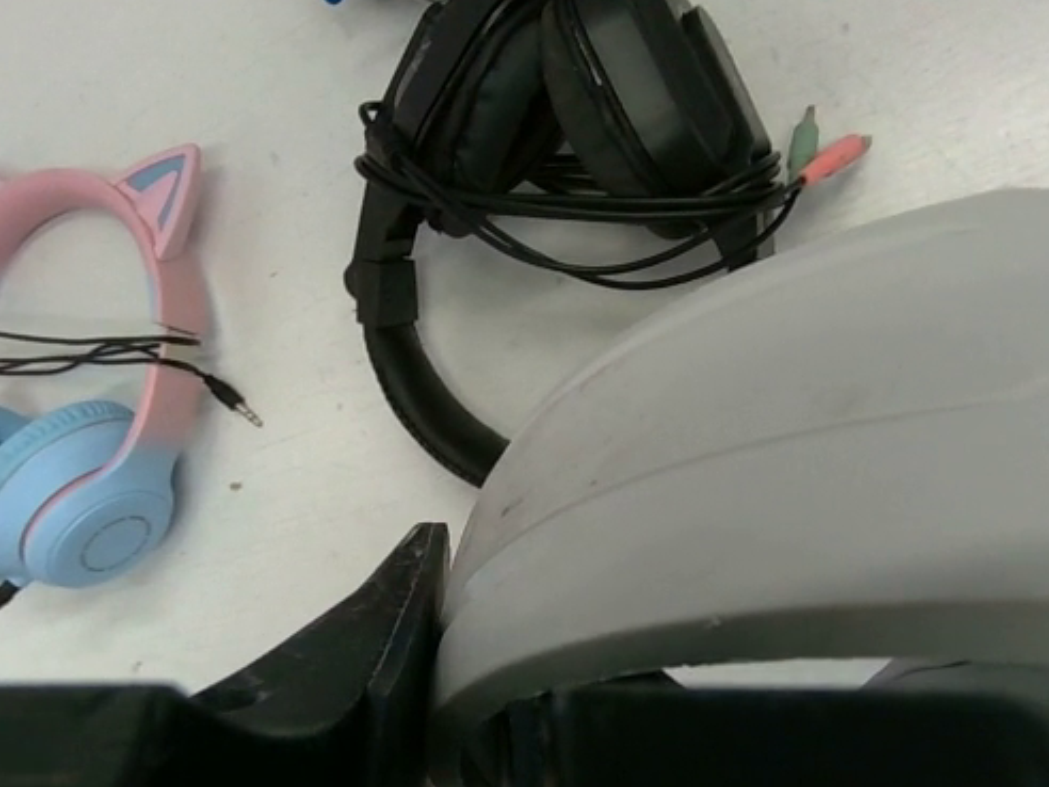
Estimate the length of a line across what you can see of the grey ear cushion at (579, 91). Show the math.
True size ≈ 6.0 cm
Opposite edges: (543, 16), (630, 194)
Size in pixels = sqrt((630 - 543)^2 + (194 - 16)^2) = 198 px
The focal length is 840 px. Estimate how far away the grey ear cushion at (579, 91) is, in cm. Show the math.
Depth = focal length * true size / size in pixels = 840 * 6.0 / 198 = 25.5 cm
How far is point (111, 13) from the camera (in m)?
0.41
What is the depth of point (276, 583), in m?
0.40
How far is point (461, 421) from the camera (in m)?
0.33
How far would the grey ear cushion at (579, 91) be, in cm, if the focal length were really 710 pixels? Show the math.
Depth = focal length * true size / size in pixels = 710 * 6.0 / 198 = 21.5 cm
